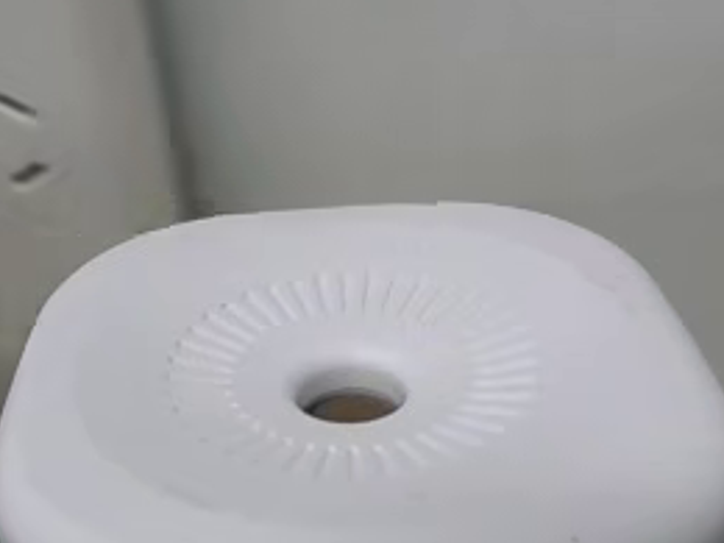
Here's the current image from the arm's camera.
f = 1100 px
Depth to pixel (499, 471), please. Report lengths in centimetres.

around 7.4 cm

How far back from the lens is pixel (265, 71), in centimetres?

around 21.2 cm

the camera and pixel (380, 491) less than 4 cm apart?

no

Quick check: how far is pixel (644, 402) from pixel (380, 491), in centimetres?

around 2.2 cm

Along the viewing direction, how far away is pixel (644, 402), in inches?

around 3.2 in

